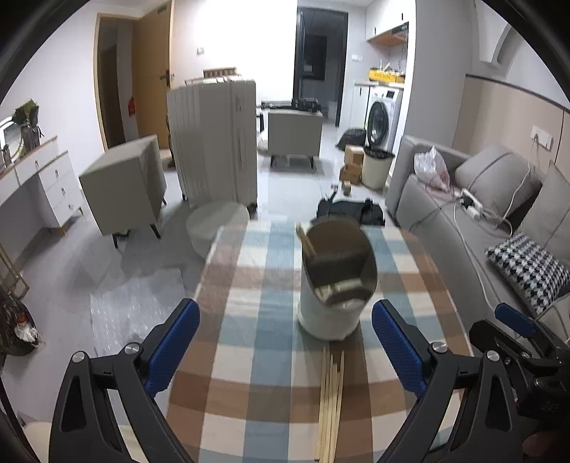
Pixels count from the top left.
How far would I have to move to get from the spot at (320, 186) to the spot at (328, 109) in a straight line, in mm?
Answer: approximately 3400 millimetres
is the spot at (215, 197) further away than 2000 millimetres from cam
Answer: no
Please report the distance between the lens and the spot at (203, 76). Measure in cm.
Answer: approximately 198.5 centimetres
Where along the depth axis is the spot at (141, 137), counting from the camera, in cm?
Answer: approximately 237.9 centimetres
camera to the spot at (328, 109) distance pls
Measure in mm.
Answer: approximately 3895 millimetres
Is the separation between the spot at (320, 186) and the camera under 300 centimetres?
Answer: yes
